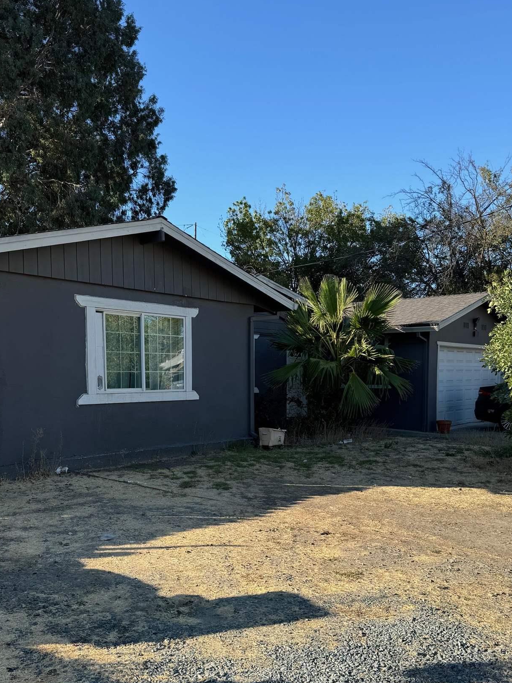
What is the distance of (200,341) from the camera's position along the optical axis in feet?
37.0

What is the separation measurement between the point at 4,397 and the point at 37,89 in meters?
16.7

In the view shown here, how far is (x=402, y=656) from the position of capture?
11.0ft

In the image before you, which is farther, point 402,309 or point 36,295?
point 402,309

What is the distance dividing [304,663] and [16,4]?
22.9 meters

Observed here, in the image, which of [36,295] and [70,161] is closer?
[36,295]

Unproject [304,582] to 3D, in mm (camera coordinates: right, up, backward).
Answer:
(352, -1744, -4563)

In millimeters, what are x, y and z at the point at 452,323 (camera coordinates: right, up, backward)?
(4882, 415, -16243)

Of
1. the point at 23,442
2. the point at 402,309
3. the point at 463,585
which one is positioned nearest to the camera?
the point at 463,585

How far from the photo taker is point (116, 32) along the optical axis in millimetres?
24236

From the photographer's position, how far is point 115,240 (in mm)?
9884

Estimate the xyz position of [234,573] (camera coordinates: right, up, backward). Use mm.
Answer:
(-162, -1742, -4734)

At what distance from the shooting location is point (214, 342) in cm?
1155

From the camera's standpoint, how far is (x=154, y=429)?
10339 mm

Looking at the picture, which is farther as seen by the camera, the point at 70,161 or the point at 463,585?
the point at 70,161

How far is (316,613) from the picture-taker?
13.0ft

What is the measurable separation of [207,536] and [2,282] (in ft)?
14.9

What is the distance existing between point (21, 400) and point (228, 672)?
6115mm

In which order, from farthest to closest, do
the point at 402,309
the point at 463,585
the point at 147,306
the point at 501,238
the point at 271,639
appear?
the point at 501,238 > the point at 402,309 > the point at 147,306 > the point at 463,585 > the point at 271,639

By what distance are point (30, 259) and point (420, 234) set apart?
23485 millimetres

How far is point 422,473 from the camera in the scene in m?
9.81

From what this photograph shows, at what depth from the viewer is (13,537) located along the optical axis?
568cm

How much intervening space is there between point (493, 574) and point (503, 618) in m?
0.94
